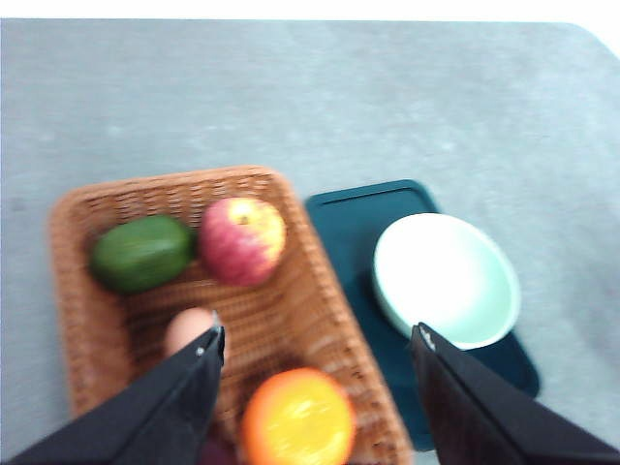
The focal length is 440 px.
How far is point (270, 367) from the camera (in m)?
0.369
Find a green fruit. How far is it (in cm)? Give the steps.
Pixel: (141, 252)
Edge pixels: (133, 220), (155, 286)
Size in the image = √((155 - 133)² + (286 - 220)²) = 70 px
Real size ≈ 5.5 cm
Distance = focal length · real size / size in the image = 440 · 5.5 / 70 = 34.6 cm
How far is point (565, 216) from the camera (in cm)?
59.4
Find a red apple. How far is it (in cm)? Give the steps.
Pixel: (243, 239)
Edge pixels: (198, 241), (286, 241)
Size in the image = 286 - 198 = 88 px
Real size ≈ 7.3 cm
Distance = focal length · real size / size in the image = 440 · 7.3 / 88 = 36.5 cm
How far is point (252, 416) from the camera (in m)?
0.299
